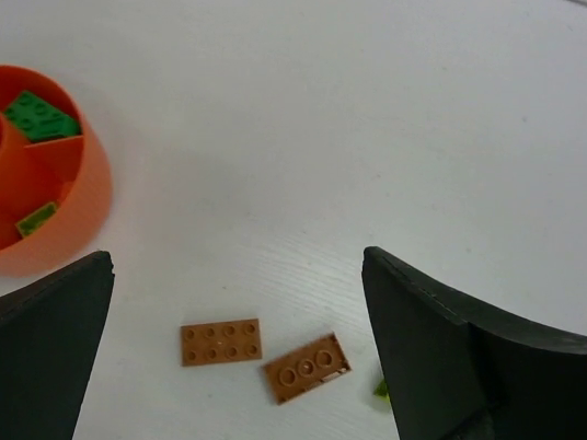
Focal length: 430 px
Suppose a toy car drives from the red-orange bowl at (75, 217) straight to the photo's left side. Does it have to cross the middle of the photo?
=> no
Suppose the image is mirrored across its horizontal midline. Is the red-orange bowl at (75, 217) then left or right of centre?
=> left
